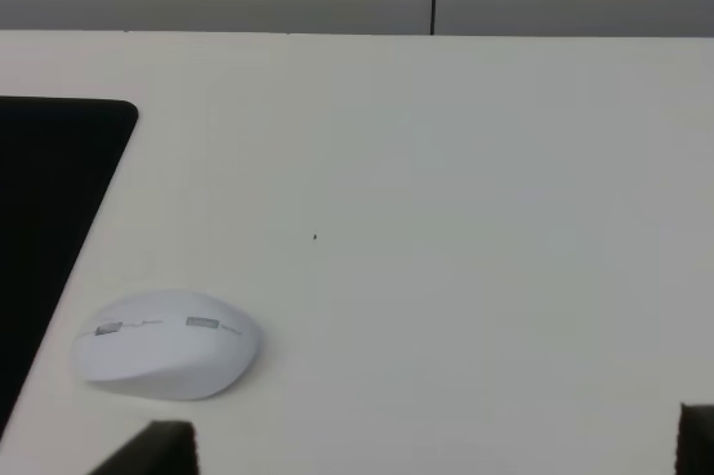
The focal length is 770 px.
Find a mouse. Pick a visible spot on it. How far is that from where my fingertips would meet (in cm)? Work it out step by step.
Where the fingertips would meet: at (440, 453), depth: about 12.0 cm
Mouse: at (169, 345), depth: about 38.4 cm
Forward = object depth - fingertip depth = 38.4 - 12.0 = 26.4 cm
Right of the fingertips: about -12.3 cm
Down from the fingertips: about 1.4 cm
Straight-line distance = sqrt(forward^2 + right^2 + down^2) = sqrt(26.4^2 + (-12.3)^2 + 1.4^2) = 29.2 cm
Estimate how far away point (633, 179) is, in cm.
53.8
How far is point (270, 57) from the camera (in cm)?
64.3
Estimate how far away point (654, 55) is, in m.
0.640
